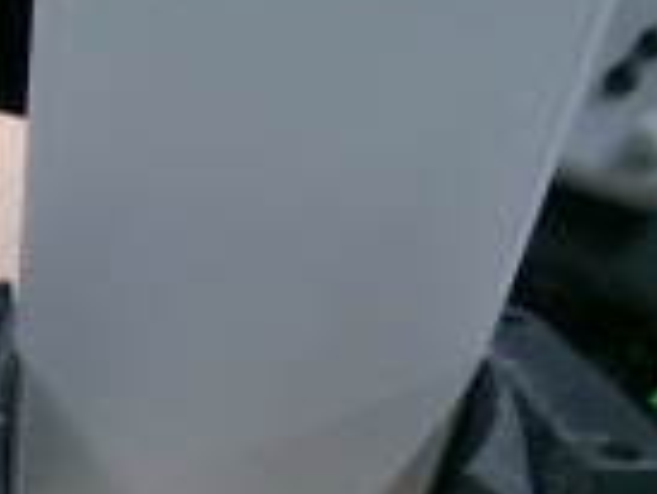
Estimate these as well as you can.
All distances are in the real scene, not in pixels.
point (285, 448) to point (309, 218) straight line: 23 millimetres
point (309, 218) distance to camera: 83 millimetres
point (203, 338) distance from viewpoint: 87 millimetres
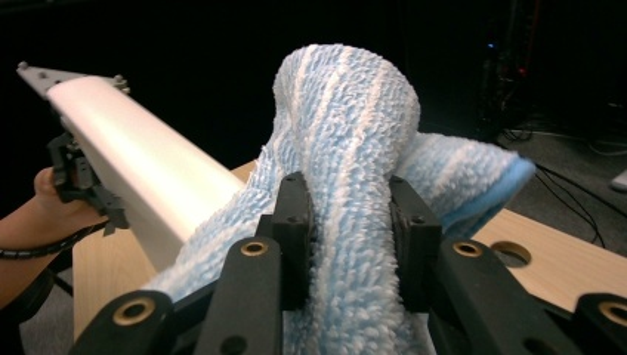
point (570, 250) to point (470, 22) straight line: 1408 millimetres
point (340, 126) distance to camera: 96 millimetres
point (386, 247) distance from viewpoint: 81 millimetres
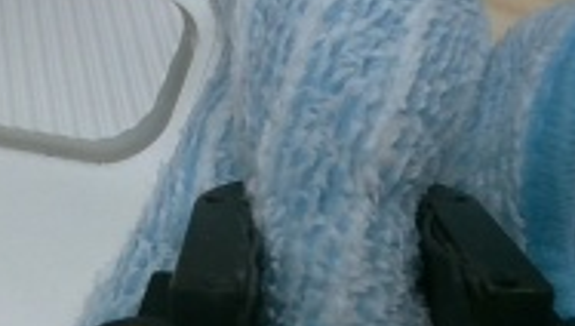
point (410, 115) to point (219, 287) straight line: 34 millimetres
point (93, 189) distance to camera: 140 millimetres
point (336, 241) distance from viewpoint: 83 millimetres
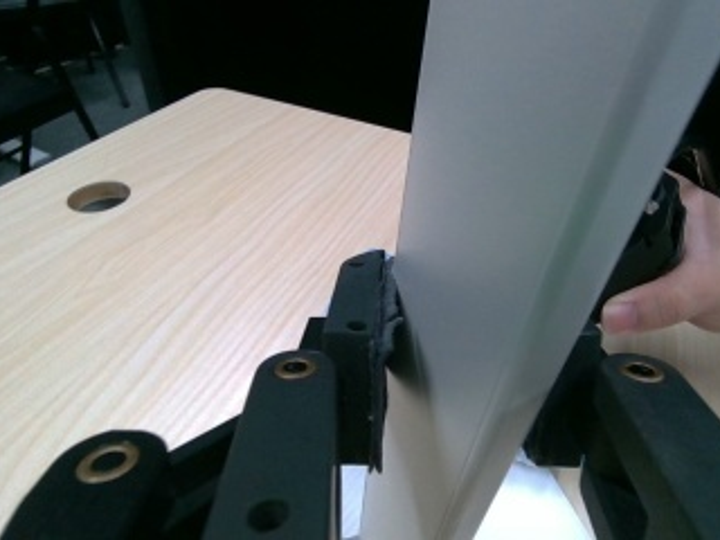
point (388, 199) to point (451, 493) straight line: 371 millimetres
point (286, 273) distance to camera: 362 millimetres
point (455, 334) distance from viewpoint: 76 millimetres
